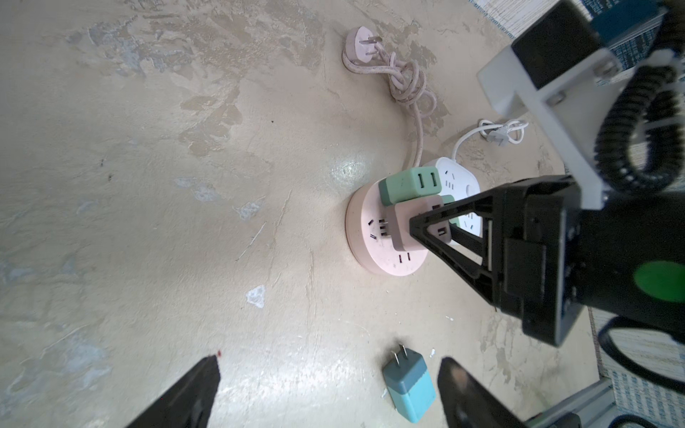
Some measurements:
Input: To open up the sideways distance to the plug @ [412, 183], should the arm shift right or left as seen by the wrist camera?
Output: Left
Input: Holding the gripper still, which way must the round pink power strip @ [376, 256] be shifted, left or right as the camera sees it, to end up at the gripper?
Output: Left
